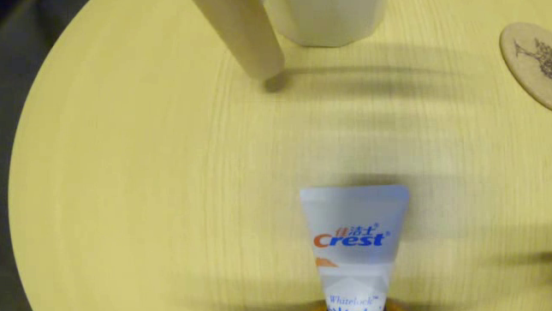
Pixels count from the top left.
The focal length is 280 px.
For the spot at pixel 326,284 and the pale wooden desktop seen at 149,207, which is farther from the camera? the pale wooden desktop seen at 149,207
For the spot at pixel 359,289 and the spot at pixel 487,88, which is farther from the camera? the spot at pixel 487,88
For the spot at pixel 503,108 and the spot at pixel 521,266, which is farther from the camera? the spot at pixel 503,108
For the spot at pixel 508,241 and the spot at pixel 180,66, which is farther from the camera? the spot at pixel 180,66
